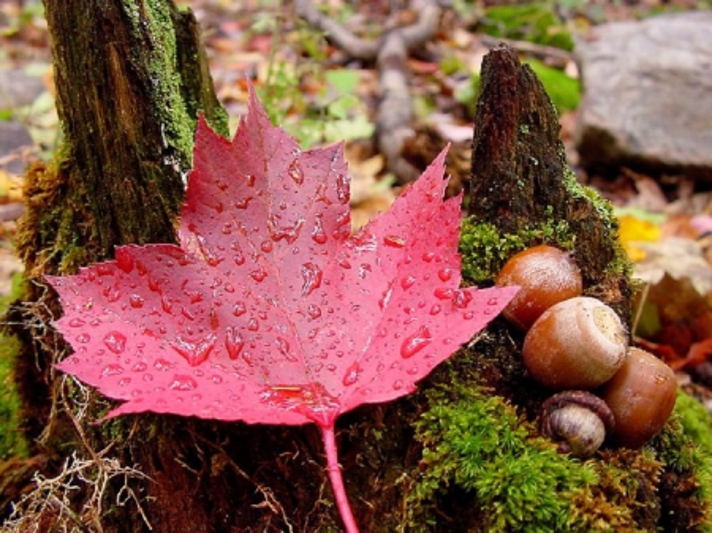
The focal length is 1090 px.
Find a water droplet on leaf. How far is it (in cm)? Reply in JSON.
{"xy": [195, 348], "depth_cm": 21.5}
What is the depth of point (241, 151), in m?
0.226
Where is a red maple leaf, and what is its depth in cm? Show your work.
Location: (276, 293)
Edges: (57, 328), (513, 290)
Size in the image = sqrt((513 - 57)^2 + (328 - 290)^2) = 458 px
Physical size ≈ 9.2 cm
Depth = focal length * physical size / size in the image = 1090 * 9.2 / 458 = 21.9 cm
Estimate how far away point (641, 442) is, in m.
0.224
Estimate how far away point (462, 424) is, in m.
0.219
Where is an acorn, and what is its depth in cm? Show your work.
Location: (575, 345)
Edges: (524, 364), (624, 326)
Size in the image = sqrt((624 - 524)^2 + (364 - 326)^2) = 107 px
Physical size ≈ 2.2 cm
Depth = focal length * physical size / size in the image = 1090 * 2.2 / 107 = 22.4 cm
